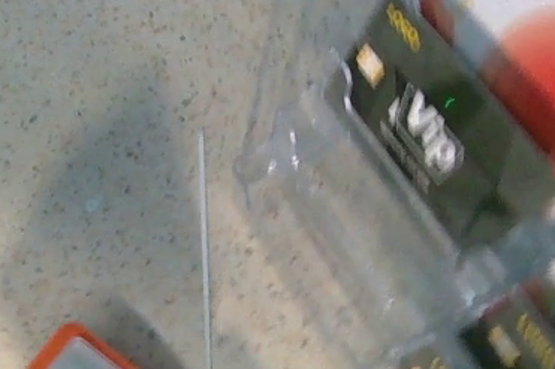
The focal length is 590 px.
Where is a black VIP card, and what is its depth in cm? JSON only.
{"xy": [448, 132], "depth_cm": 19.1}
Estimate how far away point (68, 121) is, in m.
0.31
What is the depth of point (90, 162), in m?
0.30
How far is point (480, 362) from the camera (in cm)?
19.7
